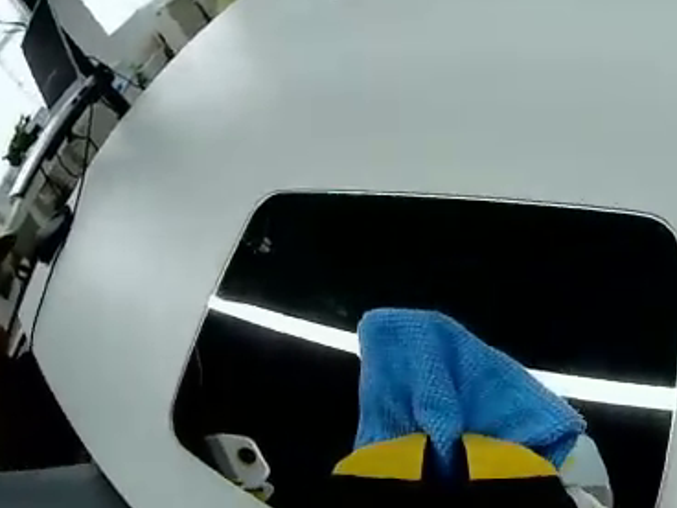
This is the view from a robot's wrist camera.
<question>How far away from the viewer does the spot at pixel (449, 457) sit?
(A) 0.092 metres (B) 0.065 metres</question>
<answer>(A) 0.092 metres</answer>
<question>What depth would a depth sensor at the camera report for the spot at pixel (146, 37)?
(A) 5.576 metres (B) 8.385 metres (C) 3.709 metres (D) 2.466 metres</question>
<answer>(C) 3.709 metres</answer>
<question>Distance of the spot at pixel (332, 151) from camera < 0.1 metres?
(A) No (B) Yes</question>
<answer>(A) No</answer>
